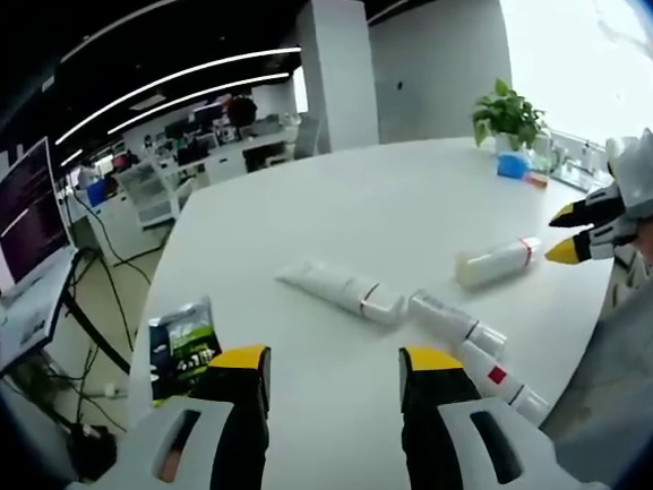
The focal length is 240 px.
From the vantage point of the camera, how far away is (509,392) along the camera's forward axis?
0.130 metres

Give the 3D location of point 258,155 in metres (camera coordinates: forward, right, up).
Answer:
(2.413, -0.745, 0.964)

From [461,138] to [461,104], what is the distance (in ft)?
4.510

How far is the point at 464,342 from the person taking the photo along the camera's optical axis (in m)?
0.189

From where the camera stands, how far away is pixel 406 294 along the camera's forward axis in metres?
0.292

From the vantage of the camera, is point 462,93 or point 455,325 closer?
point 455,325

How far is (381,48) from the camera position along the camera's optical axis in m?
2.763

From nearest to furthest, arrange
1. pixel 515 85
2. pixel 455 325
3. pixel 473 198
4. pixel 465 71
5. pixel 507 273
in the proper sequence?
pixel 455 325 → pixel 507 273 → pixel 473 198 → pixel 515 85 → pixel 465 71

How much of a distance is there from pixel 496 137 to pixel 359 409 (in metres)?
1.184

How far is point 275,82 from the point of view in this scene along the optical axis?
14.060 ft

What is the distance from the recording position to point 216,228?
0.560 metres

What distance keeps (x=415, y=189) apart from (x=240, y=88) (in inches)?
202.83

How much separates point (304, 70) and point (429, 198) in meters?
3.112

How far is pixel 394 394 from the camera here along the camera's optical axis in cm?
18.6

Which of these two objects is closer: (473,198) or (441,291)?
(441,291)

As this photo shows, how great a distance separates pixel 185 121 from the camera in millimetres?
3755

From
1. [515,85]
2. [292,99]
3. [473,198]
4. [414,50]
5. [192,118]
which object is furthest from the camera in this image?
[292,99]

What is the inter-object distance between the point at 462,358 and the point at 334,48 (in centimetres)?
320.4

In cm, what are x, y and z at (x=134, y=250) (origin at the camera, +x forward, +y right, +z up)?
(199.1, -209.4, -7.0)

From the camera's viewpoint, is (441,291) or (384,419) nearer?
(384,419)

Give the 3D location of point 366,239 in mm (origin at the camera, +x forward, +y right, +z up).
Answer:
(420, 70, 10)

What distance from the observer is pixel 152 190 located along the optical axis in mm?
1459

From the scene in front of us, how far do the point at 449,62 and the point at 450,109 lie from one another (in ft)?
2.051
